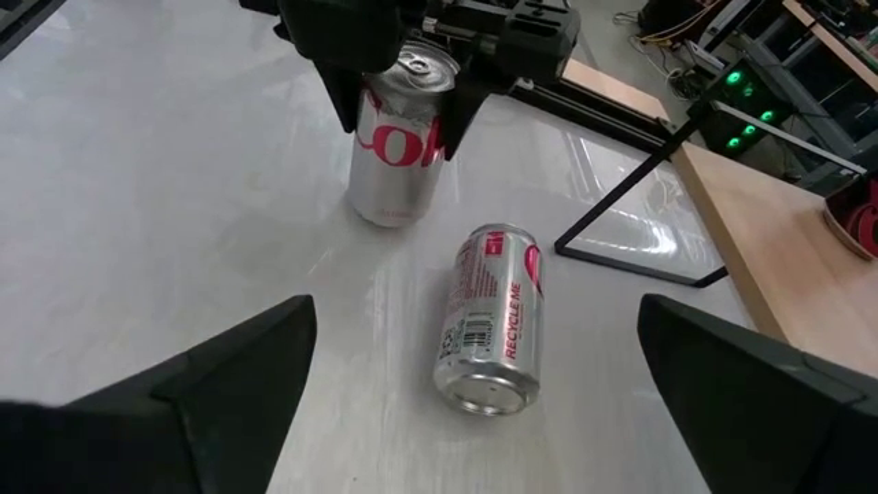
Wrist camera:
1. Seen from my wrist camera, is the silver canned beverage seen at x=486, y=371 above or below my line, and how far (cm)? Answer in JSON. Use signs: + is up.
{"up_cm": -9.7}
2. Seen from my wrist camera, is the can seen at x=398, y=158 above or below my line, and how far (cm)? Answer in JSON. Count up as positive.
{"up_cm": 0.8}
3. Tell me which way, left or right, the TCP should go for the can seen at x=398, y=158. Answer in JSON.
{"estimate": "left"}
